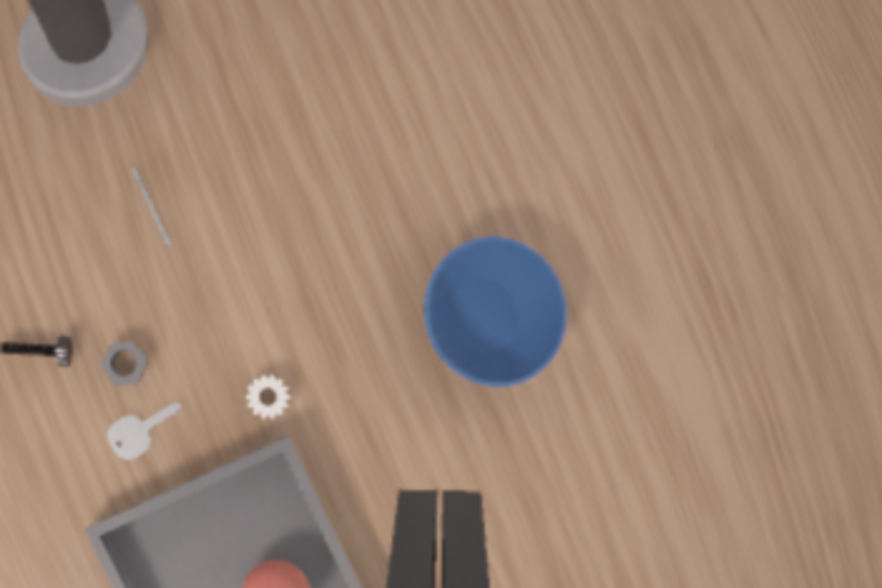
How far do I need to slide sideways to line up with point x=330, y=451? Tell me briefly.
Something like 7.3 centimeters left.

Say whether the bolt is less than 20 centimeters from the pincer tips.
no

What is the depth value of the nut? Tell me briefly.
I'd estimate 46.1 centimeters.

